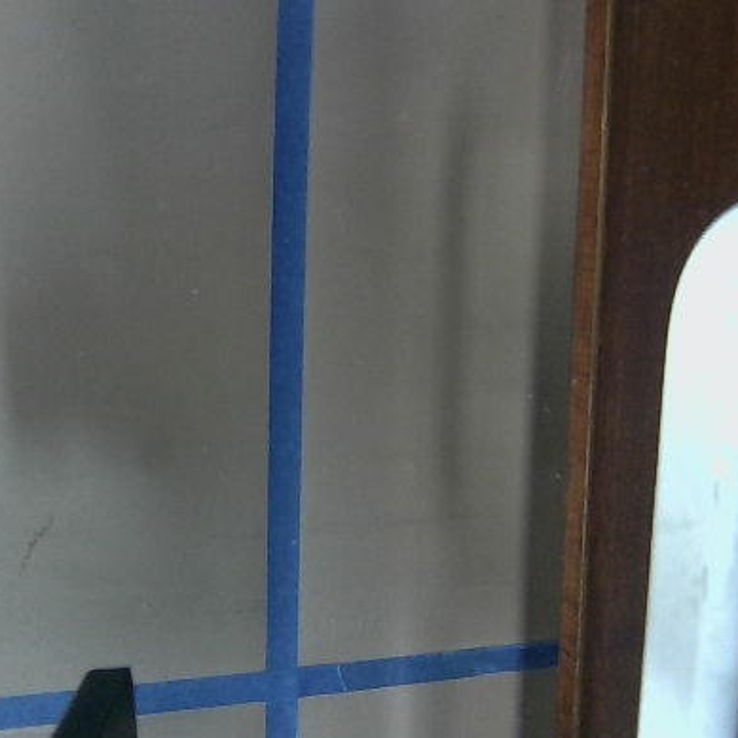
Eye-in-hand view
The gripper needs to line up with the white handle at (716,480); what side-to-side move does that take in inches?
Answer:
Right 1.9 inches.
The white handle at (716,480): how far above or below the gripper axis, as the wrist camera sees it in inches?
Answer:
Up 1.7 inches.
